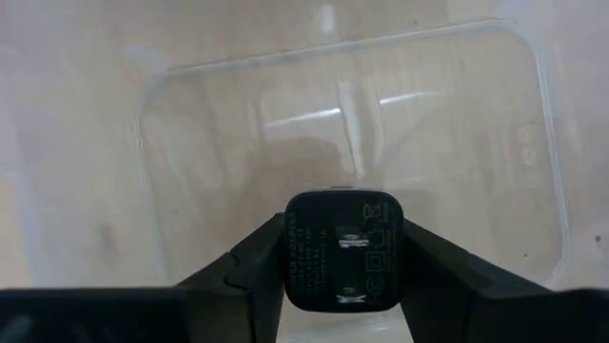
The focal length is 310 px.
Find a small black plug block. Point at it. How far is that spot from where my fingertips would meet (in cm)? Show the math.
Where the fingertips would meet: at (335, 224), depth ≈ 10.9 cm
Small black plug block: at (343, 250), depth ≈ 7.9 cm
Forward = object depth - fingertip depth = 7.9 - 10.9 = -3.0 cm
Right of the fingertips ≈ -0.1 cm
Down from the fingertips ≈ 0.2 cm
Distance = sqrt(forward^2 + right^2 + down^2) = sqrt((-3.0)^2 + (-0.1)^2 + 0.2^2) = 3.0 cm
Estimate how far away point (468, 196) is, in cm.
13.5
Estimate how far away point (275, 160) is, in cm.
13.2
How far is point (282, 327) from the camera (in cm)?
13.4
